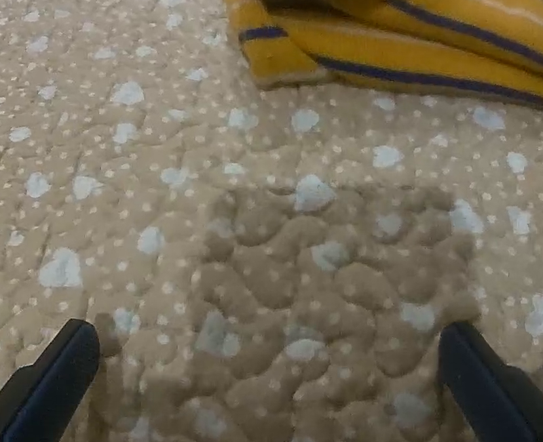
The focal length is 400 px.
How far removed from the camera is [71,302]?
12.5 cm

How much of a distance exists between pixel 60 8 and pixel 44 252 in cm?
20.6

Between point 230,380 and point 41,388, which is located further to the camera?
point 230,380

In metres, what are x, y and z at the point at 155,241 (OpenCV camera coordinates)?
(-0.041, 0.007, 0.139)

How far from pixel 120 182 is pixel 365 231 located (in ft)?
0.316

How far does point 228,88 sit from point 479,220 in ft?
0.410

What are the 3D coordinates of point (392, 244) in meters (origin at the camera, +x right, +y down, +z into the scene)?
(0.042, 0.009, 0.137)

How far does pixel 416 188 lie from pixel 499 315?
0.189ft

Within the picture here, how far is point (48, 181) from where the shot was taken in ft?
0.506

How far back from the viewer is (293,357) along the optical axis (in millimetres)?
119

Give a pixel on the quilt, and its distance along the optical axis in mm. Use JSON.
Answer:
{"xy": [26, 133], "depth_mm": 170}

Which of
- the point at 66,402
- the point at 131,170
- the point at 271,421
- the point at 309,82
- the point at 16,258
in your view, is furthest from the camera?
the point at 309,82

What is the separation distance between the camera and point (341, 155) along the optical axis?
159mm

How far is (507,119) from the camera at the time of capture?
6.61 inches

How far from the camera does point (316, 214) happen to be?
5.71 inches

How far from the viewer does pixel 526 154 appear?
0.157 metres

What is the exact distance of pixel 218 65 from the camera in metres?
0.191

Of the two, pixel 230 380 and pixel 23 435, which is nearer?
pixel 23 435
